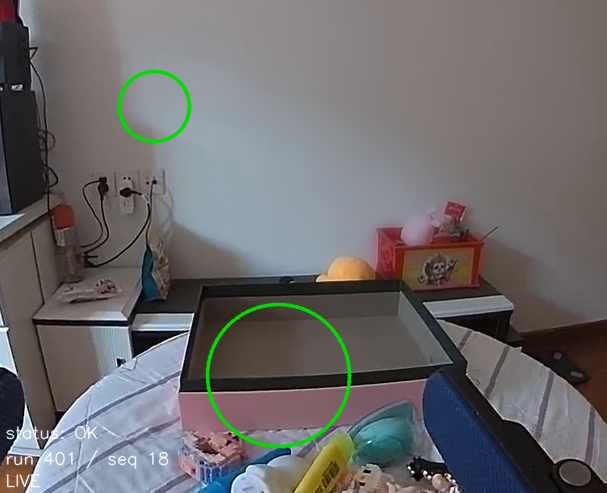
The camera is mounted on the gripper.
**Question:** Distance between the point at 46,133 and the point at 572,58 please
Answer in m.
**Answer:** Around 2.06m.

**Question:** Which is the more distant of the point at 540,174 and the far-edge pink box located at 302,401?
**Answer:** The point at 540,174.

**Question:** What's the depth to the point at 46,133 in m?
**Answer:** Around 1.46m.

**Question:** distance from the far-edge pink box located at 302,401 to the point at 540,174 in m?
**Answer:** Around 1.69m.

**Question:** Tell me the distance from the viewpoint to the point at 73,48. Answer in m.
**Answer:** Around 1.40m.

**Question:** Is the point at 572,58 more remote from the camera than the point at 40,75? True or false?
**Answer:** True.

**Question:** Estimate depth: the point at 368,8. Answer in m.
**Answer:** Around 1.51m.

